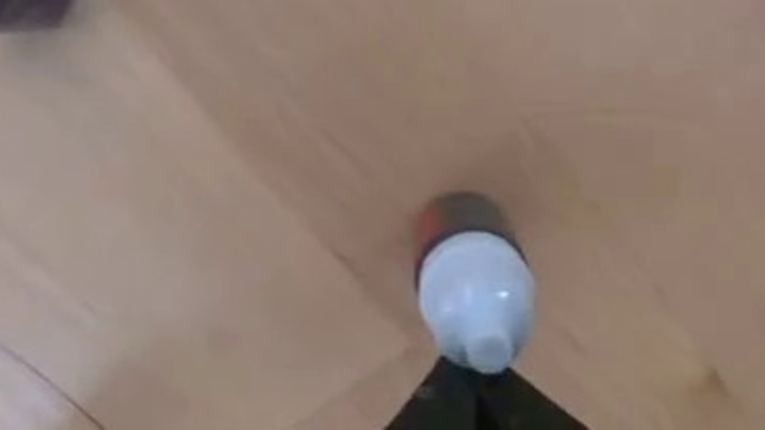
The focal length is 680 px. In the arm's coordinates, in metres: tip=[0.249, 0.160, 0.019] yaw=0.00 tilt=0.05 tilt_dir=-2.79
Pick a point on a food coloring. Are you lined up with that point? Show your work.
Food coloring: pixel (472, 287)
Where the gripper would land: (479, 300)
Error right in the picture ≈ -0.003 m
Error up in the picture ≈ 0.019 m
Picture right, in the arm's axes = (cos(yaw), sin(yaw)) = (cos(0.00), sin(0.00)) = (1.000, 0.000)
Picture up, in the arm's axes = (-sin(yaw), cos(yaw)) = (0.000, 1.000)
Move = error right × picture right + error up × picture up = -0.003 × (1.000, 0.000) + 0.019 × (0.000, 1.000) = (-0.003, 0.019) m
New position = tip + move = (0.249, 0.160) + (-0.003, 0.019) = (0.246, 0.179) m
Distance to move = √((-0.003)² + 0.019²) = 0.019 m
Lined up (within 0.02 m)? 0.019 < 0.02, so yes
